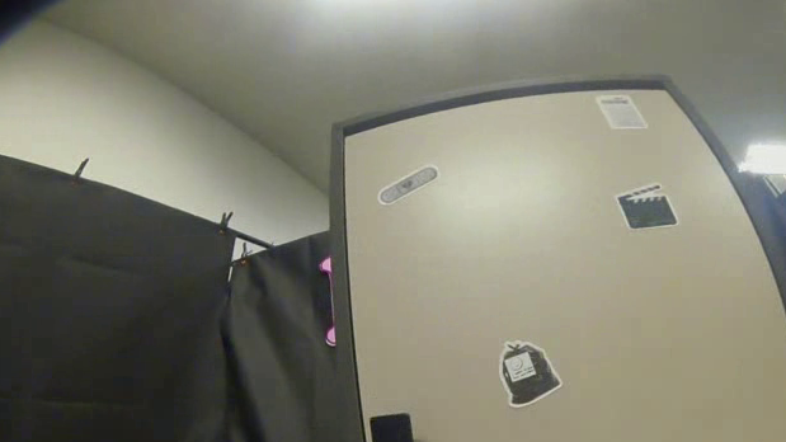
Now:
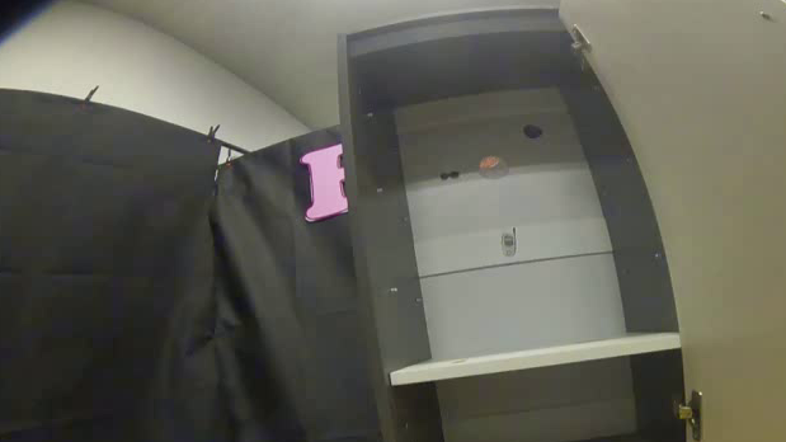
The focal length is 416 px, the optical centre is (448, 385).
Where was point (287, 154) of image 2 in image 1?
[306, 256]
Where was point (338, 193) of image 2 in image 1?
hidden
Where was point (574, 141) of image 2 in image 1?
hidden
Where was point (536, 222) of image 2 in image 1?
hidden
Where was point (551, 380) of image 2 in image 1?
out of view
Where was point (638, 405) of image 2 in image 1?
out of view
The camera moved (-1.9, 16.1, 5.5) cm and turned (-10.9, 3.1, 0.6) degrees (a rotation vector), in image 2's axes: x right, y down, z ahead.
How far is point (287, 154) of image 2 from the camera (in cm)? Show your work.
Same point in image 1: (306, 256)
Lens distortion: too large to triangulate
Depth by eye ≈ 113.0 cm
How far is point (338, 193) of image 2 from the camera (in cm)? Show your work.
Same point in image 1: hidden, so can't triangulate
Depth by eye ≈ 111.6 cm
